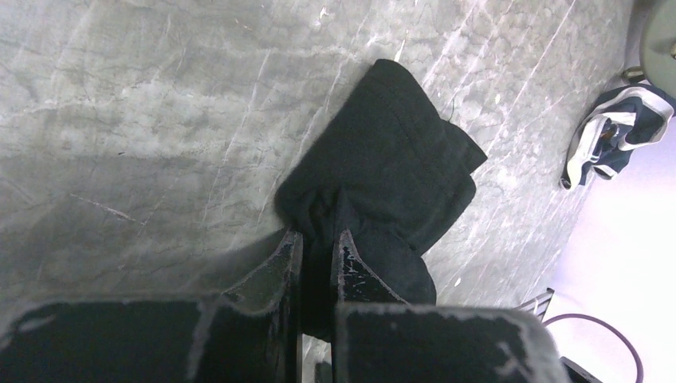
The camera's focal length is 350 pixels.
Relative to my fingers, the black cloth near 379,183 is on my right.
